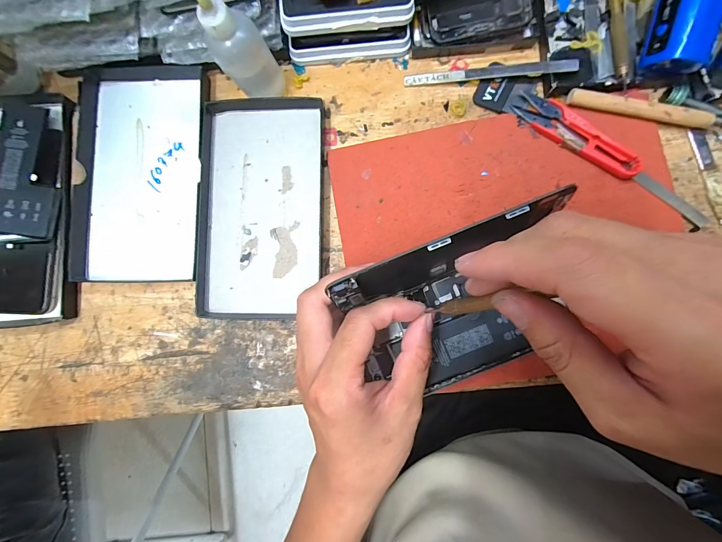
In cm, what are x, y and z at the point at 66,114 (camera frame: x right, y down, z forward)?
(-24.1, -12.8, 28.2)

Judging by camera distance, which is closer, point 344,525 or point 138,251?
point 344,525

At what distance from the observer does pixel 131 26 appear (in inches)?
9.94

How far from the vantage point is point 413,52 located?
0.930ft

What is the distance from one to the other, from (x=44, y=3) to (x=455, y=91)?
0.935ft

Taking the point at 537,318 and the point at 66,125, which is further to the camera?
the point at 66,125

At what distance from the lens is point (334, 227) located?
28.2 cm

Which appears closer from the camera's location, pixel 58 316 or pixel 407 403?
pixel 407 403

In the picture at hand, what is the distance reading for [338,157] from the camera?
28.1 cm

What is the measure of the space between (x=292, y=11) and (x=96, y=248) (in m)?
0.24

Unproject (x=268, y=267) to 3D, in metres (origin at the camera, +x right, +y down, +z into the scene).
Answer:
(-0.075, -0.003, 0.279)

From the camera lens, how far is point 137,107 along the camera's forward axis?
291mm

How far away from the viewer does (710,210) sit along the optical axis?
26.1cm

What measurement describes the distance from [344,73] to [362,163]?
0.268 feet

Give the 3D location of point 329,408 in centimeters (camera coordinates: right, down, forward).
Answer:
(-1.7, 7.6, 19.0)

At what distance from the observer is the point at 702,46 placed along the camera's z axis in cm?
23.2

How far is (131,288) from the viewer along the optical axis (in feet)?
0.94

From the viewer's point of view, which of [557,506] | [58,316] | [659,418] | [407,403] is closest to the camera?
[659,418]

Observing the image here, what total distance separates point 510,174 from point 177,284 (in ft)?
0.92

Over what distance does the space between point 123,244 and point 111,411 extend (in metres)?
0.13

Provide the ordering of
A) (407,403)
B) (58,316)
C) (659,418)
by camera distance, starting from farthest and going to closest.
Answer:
(58,316) → (407,403) → (659,418)

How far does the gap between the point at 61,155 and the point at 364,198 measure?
0.811 feet

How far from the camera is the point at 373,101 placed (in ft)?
0.94
